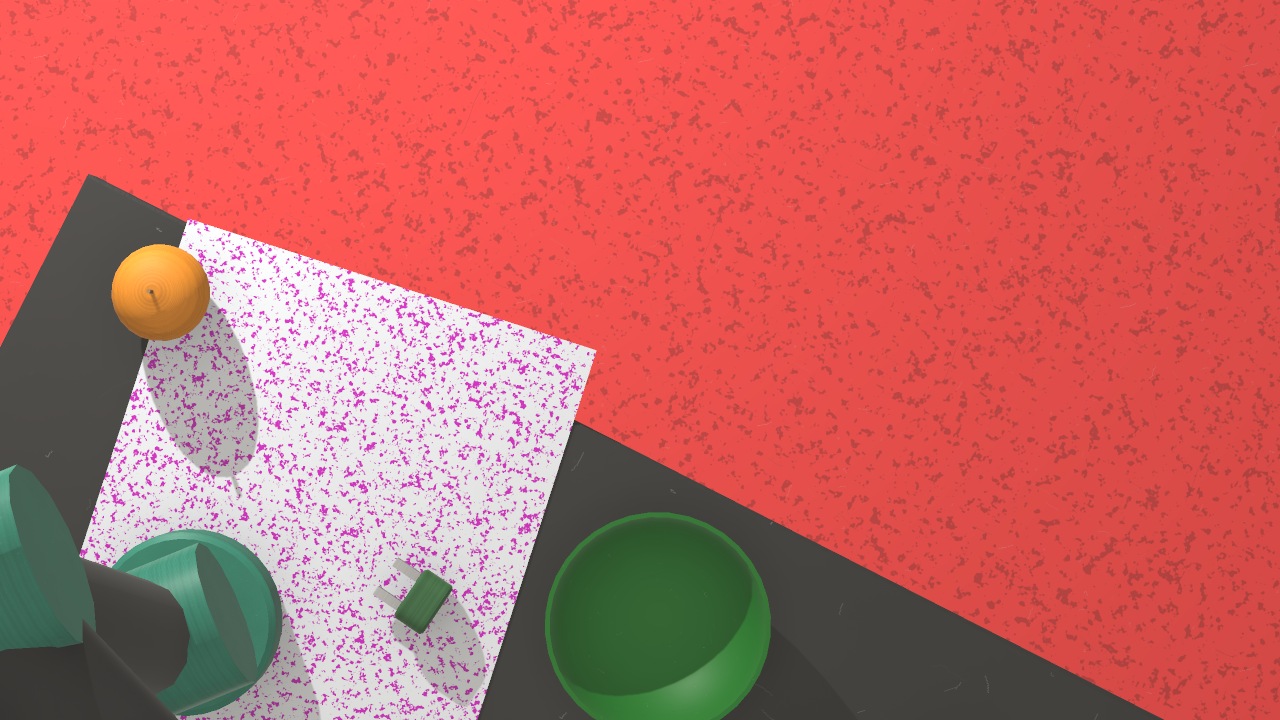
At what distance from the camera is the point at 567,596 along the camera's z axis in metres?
1.501

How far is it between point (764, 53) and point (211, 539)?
909 mm

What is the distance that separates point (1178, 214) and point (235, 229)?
0.883 meters

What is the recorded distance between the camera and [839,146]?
221.2 cm

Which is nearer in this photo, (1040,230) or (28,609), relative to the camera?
(28,609)

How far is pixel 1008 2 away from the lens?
2.212 m

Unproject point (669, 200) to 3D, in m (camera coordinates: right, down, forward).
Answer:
(0.028, -0.149, 2.212)

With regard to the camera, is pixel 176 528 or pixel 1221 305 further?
pixel 1221 305

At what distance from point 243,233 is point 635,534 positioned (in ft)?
2.721

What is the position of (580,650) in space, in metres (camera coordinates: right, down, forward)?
(-0.038, 0.185, 1.509)

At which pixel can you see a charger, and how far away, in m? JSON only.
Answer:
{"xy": [417, 597], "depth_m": 1.502}

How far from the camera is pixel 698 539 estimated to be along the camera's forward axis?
4.931 ft

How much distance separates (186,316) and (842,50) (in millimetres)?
910

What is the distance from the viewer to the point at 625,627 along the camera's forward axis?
4.998ft

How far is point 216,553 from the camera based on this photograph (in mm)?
1491

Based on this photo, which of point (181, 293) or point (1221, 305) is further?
point (1221, 305)

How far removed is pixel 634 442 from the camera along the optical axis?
221.2 cm

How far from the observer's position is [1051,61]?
2.212m
